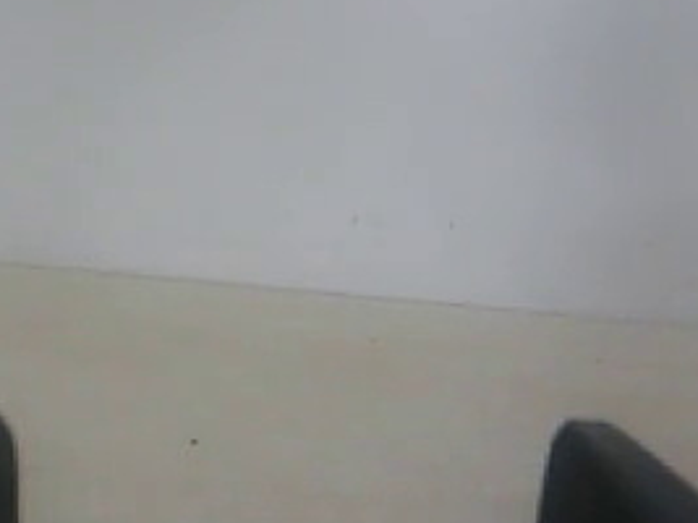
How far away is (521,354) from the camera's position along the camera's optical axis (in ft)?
2.213

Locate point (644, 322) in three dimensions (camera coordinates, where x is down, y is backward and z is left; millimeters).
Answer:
(35, -729, -168)

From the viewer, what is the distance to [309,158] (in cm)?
66.9

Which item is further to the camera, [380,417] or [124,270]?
[124,270]

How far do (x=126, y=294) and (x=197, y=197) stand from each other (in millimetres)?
66

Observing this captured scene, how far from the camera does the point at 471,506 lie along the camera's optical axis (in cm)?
54.0

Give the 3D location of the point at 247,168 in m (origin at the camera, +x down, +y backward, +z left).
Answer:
(-0.050, -0.669, 0.055)

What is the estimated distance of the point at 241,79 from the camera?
2.123ft

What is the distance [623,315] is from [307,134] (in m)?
0.212

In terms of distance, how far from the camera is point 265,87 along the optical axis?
650mm

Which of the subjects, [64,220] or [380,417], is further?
[64,220]

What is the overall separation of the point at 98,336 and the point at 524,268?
239mm

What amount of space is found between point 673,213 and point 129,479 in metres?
0.342

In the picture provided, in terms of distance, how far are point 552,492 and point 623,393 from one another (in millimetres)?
549

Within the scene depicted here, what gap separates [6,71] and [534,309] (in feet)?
1.045

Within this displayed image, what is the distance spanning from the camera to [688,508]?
0.101 m

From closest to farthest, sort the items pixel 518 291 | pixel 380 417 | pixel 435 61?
pixel 380 417, pixel 435 61, pixel 518 291

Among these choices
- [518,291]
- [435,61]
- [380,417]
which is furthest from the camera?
[518,291]

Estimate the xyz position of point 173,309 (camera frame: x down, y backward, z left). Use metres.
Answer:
(0.026, -0.672, 0.094)

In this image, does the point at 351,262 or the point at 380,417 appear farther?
the point at 351,262

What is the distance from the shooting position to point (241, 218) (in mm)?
681

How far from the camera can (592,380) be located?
65.9 centimetres

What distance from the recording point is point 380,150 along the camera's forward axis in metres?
0.671
